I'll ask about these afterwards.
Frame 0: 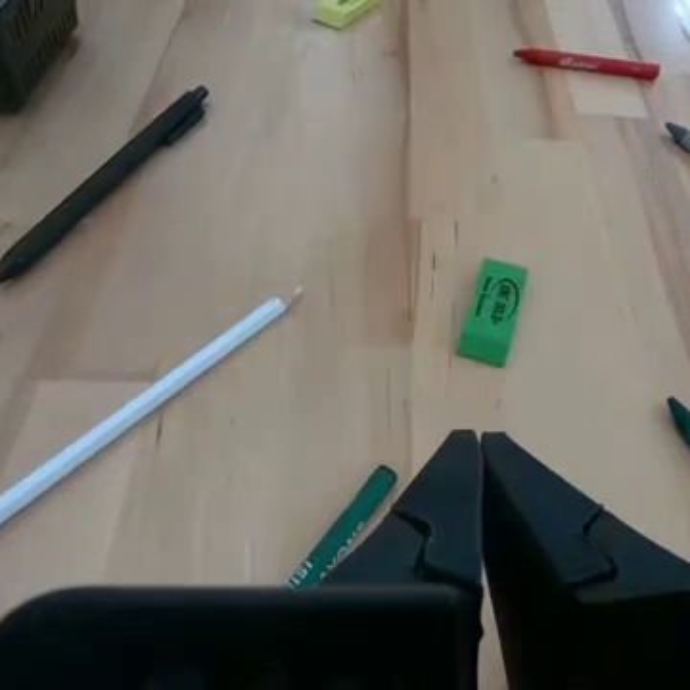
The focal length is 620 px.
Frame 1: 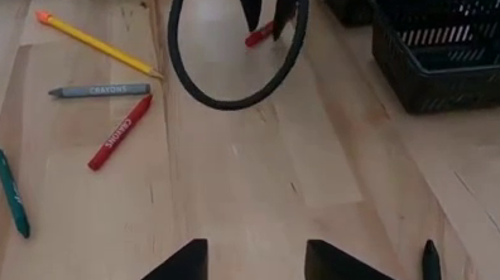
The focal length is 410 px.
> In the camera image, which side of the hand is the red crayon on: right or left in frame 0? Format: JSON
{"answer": "right"}
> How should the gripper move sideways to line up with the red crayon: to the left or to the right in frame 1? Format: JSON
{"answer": "left"}
